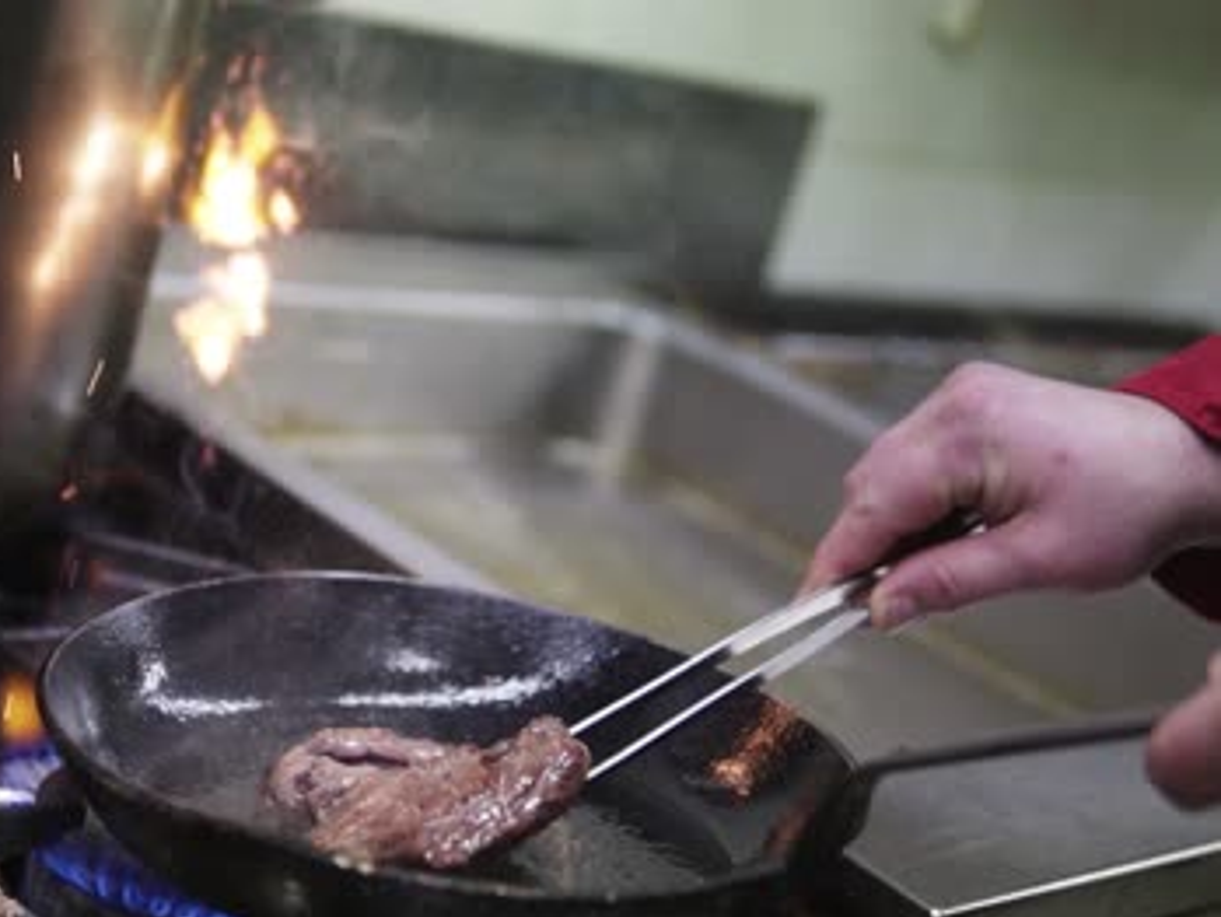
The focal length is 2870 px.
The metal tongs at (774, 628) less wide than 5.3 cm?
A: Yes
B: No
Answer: A
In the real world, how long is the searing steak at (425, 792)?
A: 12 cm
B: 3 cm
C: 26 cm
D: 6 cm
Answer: A
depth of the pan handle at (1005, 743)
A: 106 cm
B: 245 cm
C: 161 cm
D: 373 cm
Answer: A
